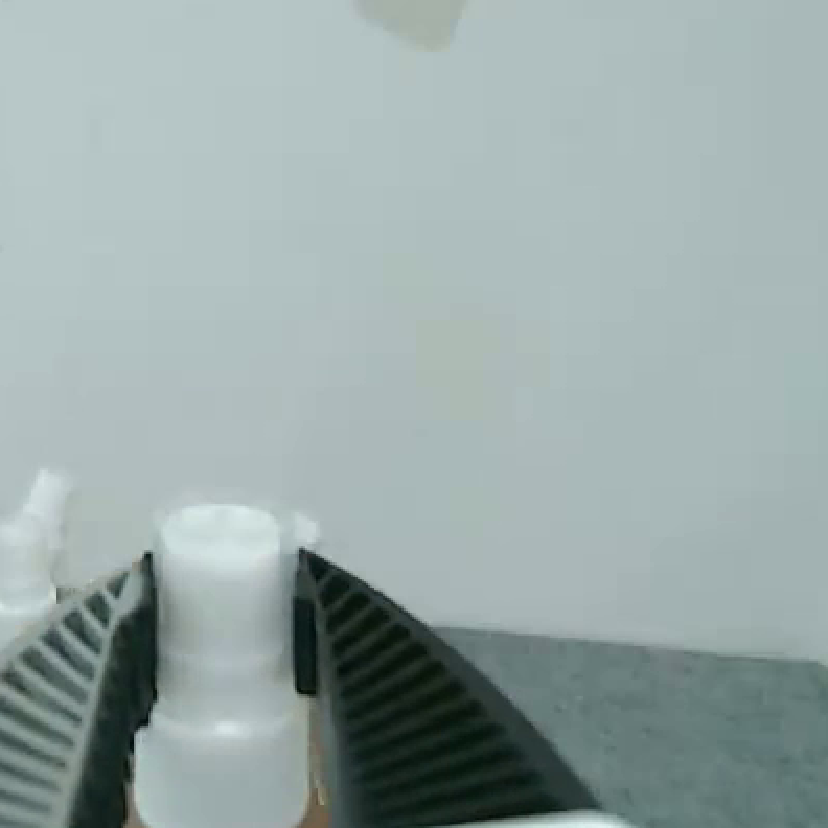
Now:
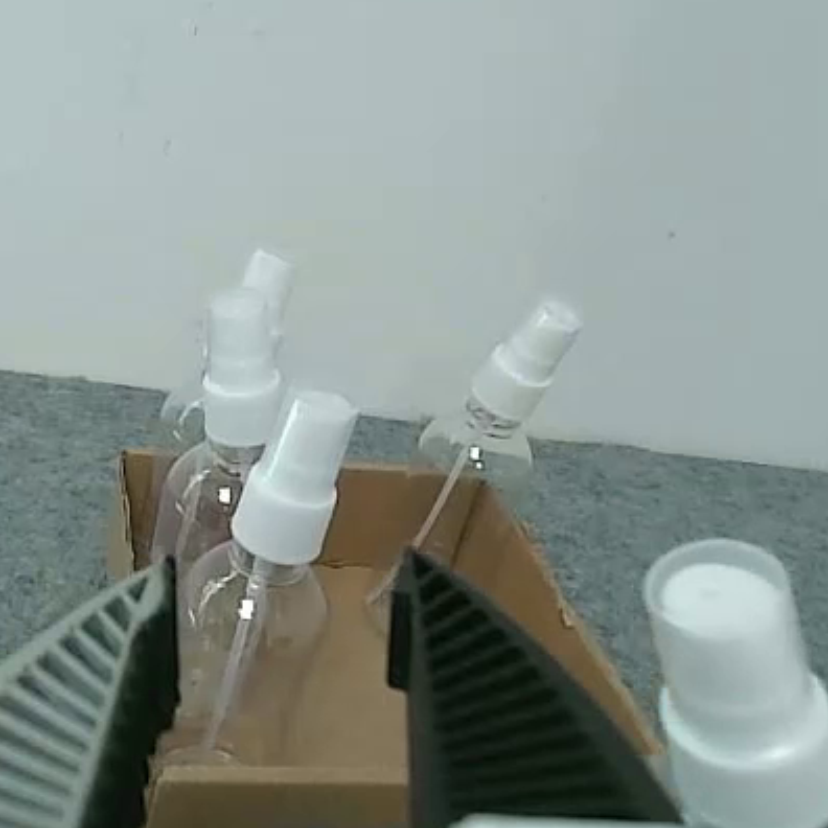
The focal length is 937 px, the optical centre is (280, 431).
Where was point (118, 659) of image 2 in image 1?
on the gripper
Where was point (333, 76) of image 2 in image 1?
[130, 296]
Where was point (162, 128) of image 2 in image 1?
out of view
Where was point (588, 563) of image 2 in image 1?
hidden
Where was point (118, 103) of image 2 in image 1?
out of view
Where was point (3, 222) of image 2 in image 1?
out of view
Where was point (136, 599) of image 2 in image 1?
on the gripper
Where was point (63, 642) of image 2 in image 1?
on the gripper
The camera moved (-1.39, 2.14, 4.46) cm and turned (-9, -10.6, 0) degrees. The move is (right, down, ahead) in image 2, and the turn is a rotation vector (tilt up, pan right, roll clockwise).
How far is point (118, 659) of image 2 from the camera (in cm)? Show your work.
In image 1: it moves with the camera, so can't triangulate
Depth by eye ~ 10.4 cm
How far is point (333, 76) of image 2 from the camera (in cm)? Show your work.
In image 1: (130, 296)
Lens distortion: small
With the camera's turn undone = (130, 296) rotated by (9, 10.6, 0) degrees = (303, 143)
Shift in y = 143 - 76 = 67 px
Pixels from centre = 143 - 431 = -288 px
Depth = (focal length * move down - pixels from centre * move ahead) / shift = (937 * 2.14 - (-288) * 4.46) / 67 = (2005.18 - (-1284.48)) / 67 = 3289.66 / 67 = 49.1 cm
